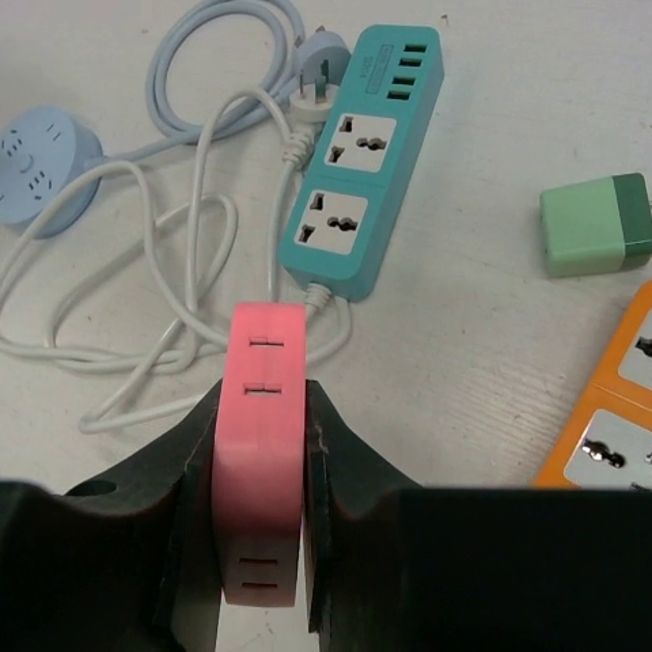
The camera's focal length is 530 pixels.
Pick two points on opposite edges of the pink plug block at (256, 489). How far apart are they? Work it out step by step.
True size ≈ 6.7 cm
Edge pixels: (252, 605), (264, 303)
Apparent size = √((264 - 252)² + (605 - 303)²) = 302 px
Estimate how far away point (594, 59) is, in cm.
29.2
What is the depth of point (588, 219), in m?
0.250
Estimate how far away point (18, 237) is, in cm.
43.5
